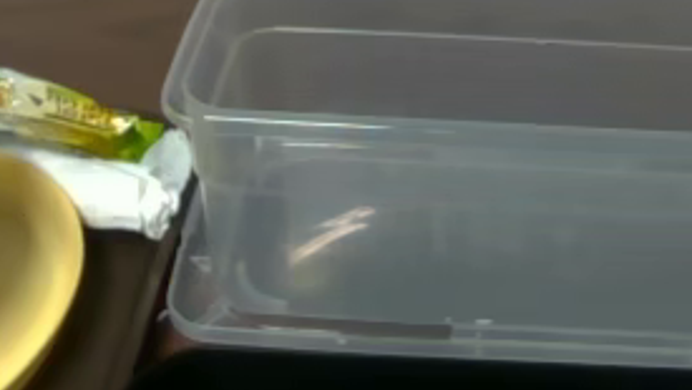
### Q: distance between the surface at 476,159 and the surface at 615,215 (m)?
0.056 m

### Depth estimate for the surface at 260,318, please. (Unit: m)
0.315 m

### the depth at the surface at 476,159 (m)?
0.273 m

